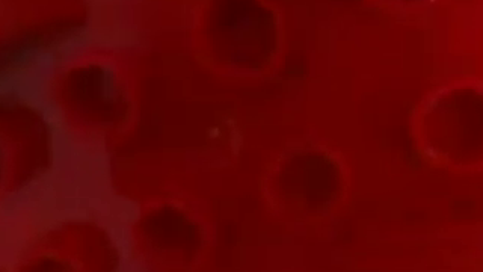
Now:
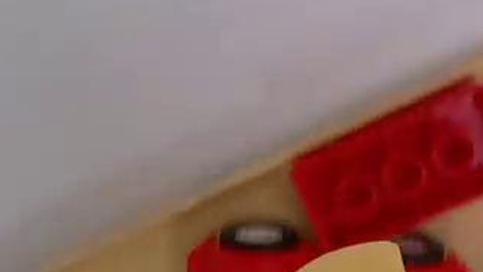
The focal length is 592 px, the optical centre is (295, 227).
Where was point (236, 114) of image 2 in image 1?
out of view
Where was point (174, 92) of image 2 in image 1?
out of view
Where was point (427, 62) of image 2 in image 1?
out of view
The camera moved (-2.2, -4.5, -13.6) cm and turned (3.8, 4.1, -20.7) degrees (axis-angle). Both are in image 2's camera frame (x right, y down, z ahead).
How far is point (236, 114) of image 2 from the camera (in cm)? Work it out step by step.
Match in image 1: out of view, so can't triangulate
Depth by eye: about 21.0 cm
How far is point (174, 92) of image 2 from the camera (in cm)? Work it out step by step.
Match in image 1: out of view, so can't triangulate
Depth by eye: about 21.1 cm
